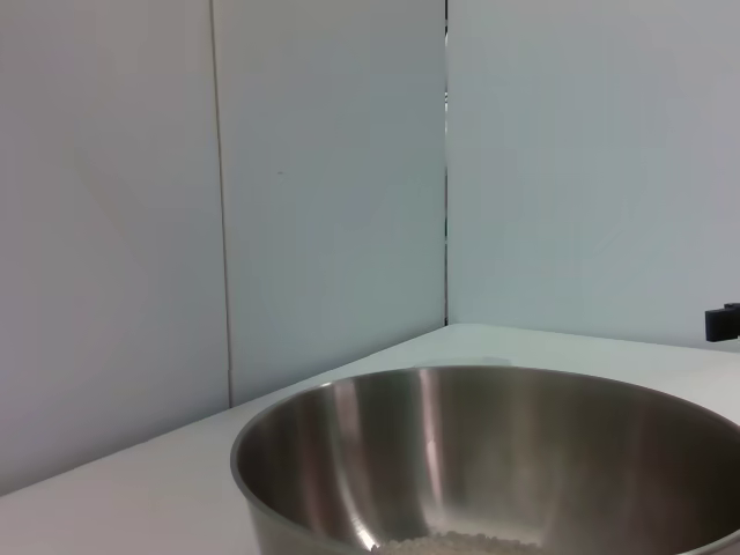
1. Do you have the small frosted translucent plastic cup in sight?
no
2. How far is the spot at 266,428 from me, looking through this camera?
around 0.288 m
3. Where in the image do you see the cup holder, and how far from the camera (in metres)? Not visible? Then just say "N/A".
N/A
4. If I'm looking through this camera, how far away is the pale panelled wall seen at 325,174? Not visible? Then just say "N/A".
around 0.732 m
